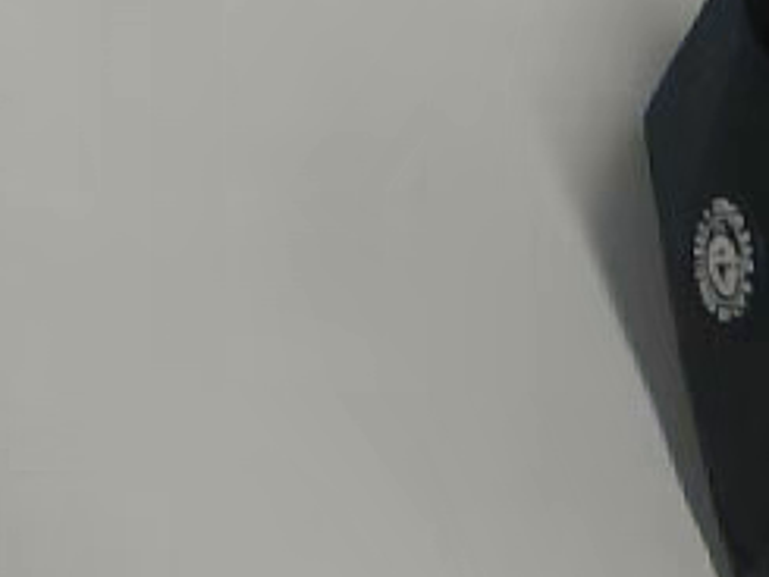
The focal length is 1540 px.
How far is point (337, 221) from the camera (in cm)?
51.4
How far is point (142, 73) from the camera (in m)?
0.573
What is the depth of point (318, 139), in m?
0.547
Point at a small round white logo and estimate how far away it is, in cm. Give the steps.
Pixel: (726, 261)
Edges: (723, 199), (723, 321)
Size in pixels = 321 - 199 = 122 px
True size: about 3.3 cm
Depth = focal length * true size / size in pixels = 1540 * 3.3 / 122 = 41.7 cm
